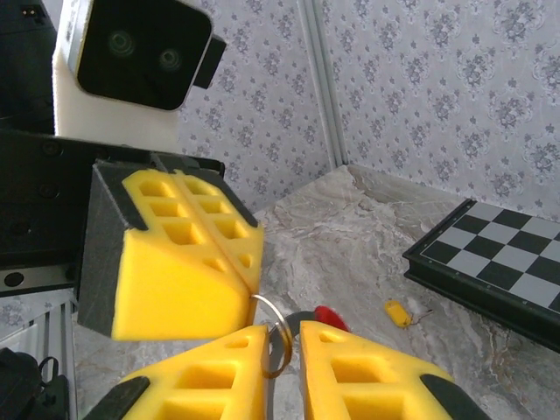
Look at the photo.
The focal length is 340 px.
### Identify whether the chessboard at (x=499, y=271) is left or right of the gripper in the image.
Easy: right.

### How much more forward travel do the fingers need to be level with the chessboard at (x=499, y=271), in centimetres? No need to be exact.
Looks like 29 cm.

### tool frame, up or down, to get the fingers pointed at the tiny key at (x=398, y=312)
Move down.

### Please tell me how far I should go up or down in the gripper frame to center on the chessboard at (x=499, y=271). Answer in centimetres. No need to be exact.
Go 18 cm down.

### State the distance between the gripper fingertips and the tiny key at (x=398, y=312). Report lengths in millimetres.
Roughly 416 mm.

